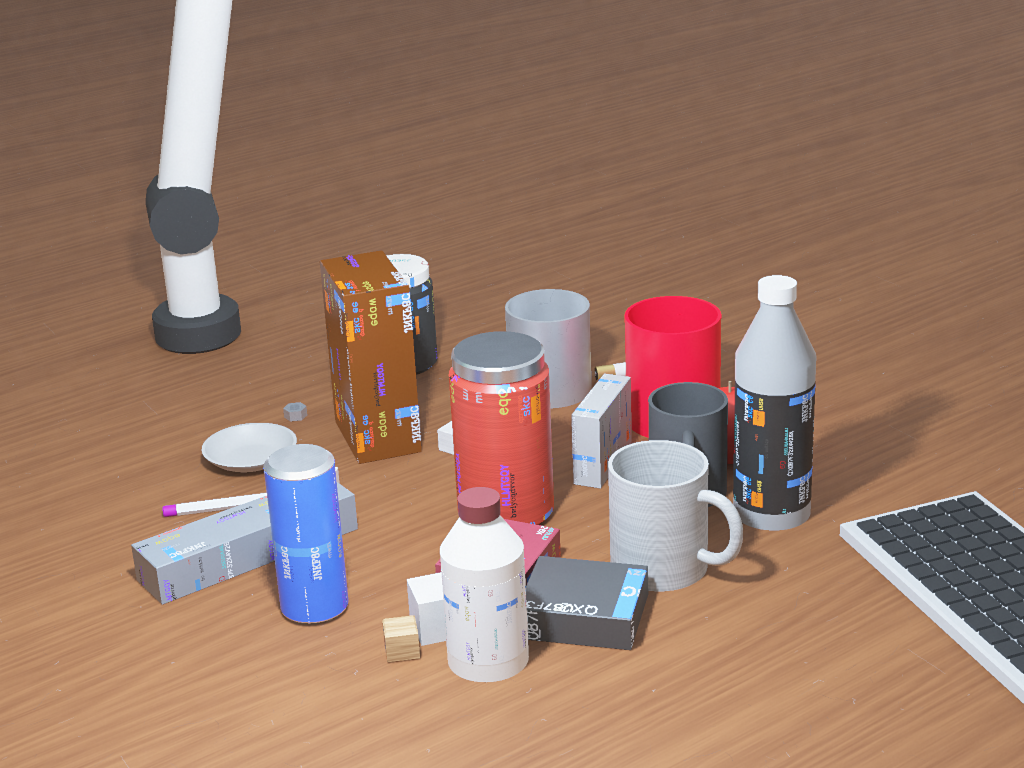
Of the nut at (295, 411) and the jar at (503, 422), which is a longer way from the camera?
nut

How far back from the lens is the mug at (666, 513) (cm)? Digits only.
132

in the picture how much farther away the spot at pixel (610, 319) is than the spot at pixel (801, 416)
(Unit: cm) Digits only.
45

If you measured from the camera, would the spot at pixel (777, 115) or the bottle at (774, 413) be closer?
bottle at (774, 413)

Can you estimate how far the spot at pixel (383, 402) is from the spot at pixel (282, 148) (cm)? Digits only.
96

